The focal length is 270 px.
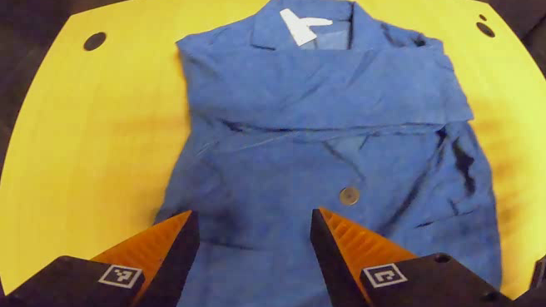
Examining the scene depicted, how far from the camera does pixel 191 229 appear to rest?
13.5 centimetres

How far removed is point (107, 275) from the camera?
65 millimetres

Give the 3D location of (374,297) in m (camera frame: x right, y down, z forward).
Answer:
(0.029, 0.047, 0.062)

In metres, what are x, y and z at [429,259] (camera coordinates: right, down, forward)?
(0.056, 0.045, 0.076)

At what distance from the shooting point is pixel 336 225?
0.407ft

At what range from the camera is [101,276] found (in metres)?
0.064

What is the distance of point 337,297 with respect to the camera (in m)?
0.090

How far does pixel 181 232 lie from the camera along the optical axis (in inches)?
4.60

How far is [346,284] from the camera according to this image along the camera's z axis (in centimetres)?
8.2

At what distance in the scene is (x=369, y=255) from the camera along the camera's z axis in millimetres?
93

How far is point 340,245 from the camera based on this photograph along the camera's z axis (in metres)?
0.103

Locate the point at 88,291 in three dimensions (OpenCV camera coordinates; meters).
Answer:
(-0.052, 0.049, 0.055)
